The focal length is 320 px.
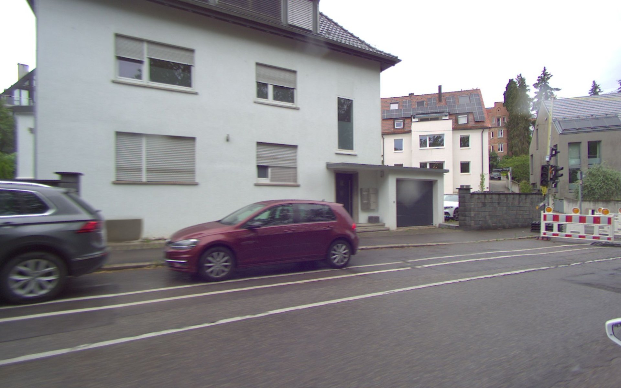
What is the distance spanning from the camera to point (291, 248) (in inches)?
252

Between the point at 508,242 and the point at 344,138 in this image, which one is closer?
the point at 508,242

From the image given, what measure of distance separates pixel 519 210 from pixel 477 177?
23.3m

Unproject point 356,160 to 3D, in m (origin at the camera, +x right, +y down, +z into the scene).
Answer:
(1.95, -1.56, 14.31)

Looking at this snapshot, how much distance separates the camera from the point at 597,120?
109 feet

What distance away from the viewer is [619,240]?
1159 centimetres

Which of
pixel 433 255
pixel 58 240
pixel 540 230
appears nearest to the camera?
pixel 58 240

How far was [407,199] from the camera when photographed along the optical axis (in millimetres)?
15192

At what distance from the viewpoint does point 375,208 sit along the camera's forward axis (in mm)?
14774

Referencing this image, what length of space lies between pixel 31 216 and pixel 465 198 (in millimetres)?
14867

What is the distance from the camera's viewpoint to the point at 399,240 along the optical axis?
10621mm

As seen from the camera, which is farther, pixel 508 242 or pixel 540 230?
pixel 540 230

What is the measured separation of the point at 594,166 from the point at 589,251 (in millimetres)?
27230

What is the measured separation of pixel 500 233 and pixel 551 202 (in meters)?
24.3

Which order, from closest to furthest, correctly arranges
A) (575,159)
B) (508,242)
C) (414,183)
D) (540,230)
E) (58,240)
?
(58,240), (508,242), (540,230), (414,183), (575,159)

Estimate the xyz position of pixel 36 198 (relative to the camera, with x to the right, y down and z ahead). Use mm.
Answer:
(-4090, 30, 4718)

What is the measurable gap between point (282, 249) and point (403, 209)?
32.7 feet

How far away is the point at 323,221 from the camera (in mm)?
6805

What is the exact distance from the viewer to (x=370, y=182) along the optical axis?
14.7 meters

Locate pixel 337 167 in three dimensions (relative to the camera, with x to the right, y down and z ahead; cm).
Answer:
(108, -120, 1386)

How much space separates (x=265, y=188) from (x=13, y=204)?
26.7ft

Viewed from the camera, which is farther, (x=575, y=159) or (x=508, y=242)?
(x=575, y=159)

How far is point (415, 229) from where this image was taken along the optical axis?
45.8ft
